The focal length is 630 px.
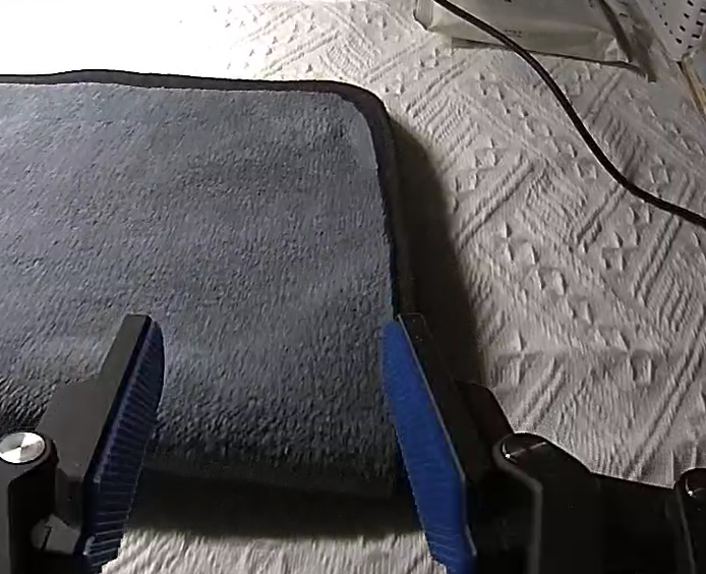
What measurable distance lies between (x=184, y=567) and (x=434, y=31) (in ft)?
0.976

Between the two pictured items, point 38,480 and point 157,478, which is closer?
point 38,480

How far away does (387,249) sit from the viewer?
0.215m

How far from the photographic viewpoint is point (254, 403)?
0.570 ft

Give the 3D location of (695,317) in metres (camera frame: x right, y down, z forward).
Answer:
(0.141, 0.018, 0.232)

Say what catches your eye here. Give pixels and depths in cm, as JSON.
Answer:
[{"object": "white textured bedspread", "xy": [636, 313], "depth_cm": 23.3}, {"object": "grey towel", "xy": [76, 233], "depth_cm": 21.9}]

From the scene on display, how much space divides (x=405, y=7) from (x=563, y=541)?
35.9cm

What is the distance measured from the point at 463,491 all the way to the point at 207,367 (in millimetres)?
118

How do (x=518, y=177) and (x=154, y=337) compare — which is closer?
(x=154, y=337)

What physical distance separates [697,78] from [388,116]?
19.7 cm

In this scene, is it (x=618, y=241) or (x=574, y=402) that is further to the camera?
(x=618, y=241)

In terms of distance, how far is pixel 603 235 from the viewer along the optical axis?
0.258 meters

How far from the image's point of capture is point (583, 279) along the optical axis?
9.53 inches

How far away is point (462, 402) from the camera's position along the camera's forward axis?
95mm

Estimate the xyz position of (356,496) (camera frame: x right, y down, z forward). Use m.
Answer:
(0.002, 0.064, 0.183)

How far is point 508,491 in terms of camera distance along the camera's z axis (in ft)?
0.262

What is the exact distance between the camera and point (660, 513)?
0.254 feet

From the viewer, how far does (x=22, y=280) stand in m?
0.201
